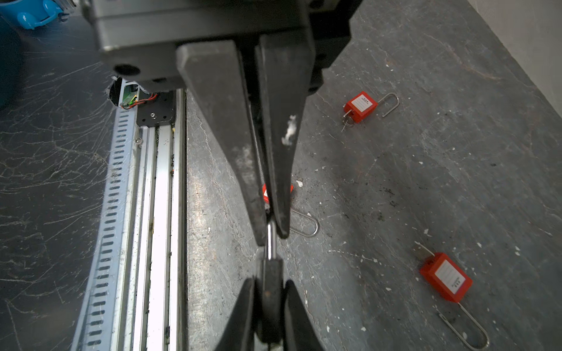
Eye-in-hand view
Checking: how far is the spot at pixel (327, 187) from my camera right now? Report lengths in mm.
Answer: 334 mm
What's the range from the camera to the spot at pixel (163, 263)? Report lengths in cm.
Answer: 29.9 cm
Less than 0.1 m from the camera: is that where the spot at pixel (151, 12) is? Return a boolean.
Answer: True
